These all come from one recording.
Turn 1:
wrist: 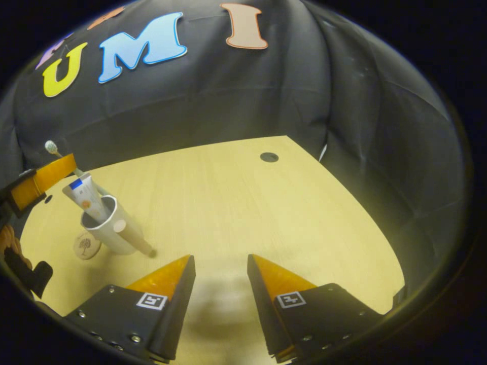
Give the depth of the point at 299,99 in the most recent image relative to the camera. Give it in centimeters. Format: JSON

{"estimate_cm": 55.9}

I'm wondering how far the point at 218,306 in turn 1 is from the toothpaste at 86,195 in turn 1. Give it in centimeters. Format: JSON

{"estimate_cm": 26.9}

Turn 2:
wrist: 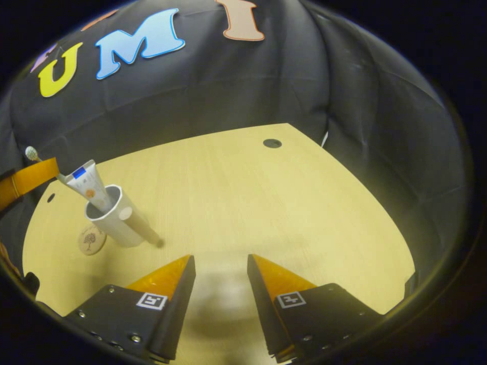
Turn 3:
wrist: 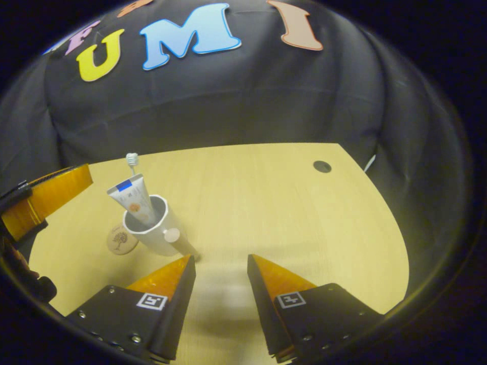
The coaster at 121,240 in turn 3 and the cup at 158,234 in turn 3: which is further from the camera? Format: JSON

{"estimate": "coaster"}

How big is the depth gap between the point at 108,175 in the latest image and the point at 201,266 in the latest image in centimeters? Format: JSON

{"estimate_cm": 20.7}

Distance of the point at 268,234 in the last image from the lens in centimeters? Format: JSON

{"estimate_cm": 29.7}

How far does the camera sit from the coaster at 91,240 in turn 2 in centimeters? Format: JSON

{"estimate_cm": 21.8}

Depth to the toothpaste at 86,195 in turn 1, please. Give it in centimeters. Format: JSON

{"estimate_cm": 14.5}

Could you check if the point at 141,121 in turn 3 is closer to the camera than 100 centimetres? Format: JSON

{"estimate": true}

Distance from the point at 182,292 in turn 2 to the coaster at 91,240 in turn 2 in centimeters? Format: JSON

{"estimate_cm": 32.7}

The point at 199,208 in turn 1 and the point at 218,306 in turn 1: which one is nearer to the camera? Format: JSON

{"estimate": "point at 218,306 in turn 1"}

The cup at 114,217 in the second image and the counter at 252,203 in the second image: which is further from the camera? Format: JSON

{"estimate": "counter"}

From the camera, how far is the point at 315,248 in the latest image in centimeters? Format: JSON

{"estimate_cm": 26.4}

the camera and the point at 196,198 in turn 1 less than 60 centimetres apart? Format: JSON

{"estimate": true}

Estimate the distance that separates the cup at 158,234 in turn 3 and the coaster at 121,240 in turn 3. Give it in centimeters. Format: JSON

{"estimate_cm": 17.0}

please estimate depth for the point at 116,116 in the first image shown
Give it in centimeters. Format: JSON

{"estimate_cm": 42.0}

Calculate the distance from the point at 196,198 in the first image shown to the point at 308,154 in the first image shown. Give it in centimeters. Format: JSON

{"estimate_cm": 38.9}

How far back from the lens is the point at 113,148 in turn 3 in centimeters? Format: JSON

{"estimate_cm": 57.5}

